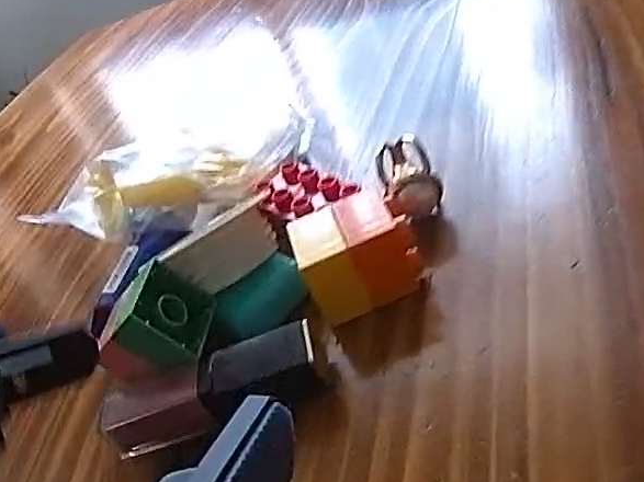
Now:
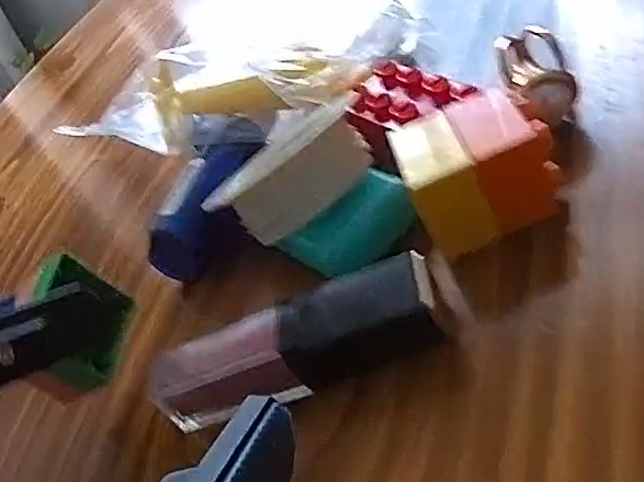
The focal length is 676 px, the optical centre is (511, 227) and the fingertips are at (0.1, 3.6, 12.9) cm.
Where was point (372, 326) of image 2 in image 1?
[271, 375]
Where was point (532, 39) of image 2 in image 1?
[405, 146]
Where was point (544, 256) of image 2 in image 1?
[407, 324]
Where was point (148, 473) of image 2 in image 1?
out of view
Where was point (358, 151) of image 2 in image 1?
[265, 237]
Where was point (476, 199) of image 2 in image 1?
[353, 278]
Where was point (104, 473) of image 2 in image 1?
out of view
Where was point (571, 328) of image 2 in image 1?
[424, 382]
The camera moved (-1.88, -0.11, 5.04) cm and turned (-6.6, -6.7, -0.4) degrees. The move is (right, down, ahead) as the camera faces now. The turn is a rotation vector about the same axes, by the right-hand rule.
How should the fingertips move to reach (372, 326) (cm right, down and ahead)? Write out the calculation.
Same point in image 1: (271, 375)
Lens distortion: too large to triangulate
Estimated depth ≈ 16.7 cm
Right of the camera = (x − centre x) × depth / focal length = (372 − 511) × 16.7 / 676 = -3.4 cm
Down from the camera = (y − centre y) × depth / focal length = (326 − 227) × 16.7 / 676 = 2.4 cm
From the fingertips = (right, down, depth) − fingertips = (-3.4, 2.4, 16.7) − (0.1, 3.6, 12.9) = (-3.5, -1.2, 3.8) cm
Between the fingers? no
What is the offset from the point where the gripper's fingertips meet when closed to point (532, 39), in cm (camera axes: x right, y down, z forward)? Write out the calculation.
Same point in image 1: (405, 146)
Lens distortion: small
With the camera's turn undone = (405, 146) rotated by (6.6, 6.7, 0.4) degrees = (484, 66)
Disparity in x = 484 − 532 = -48 px
Pixels from centre = 484 − 511 = -27 px
Depth = (focal length × move right − pixels from centre × move ahead) / disparity = (676 × (-1.88) − (-27) × 5.04) / (-48) = (-1270.88 − (-136.08)) / (-48) = -1134.8 / (-48) = 23.6 cm
Right of the camera ≈ 0.7 cm
Down from the camera ≈ -6.7 cm
From the fingertips = (right, down, depth) − fingertips = (0.7, -6.7, 23.6) − (0.1, 3.6, 12.9) = (0.6, -10.3, 10.7) cm
Between the fingers? no
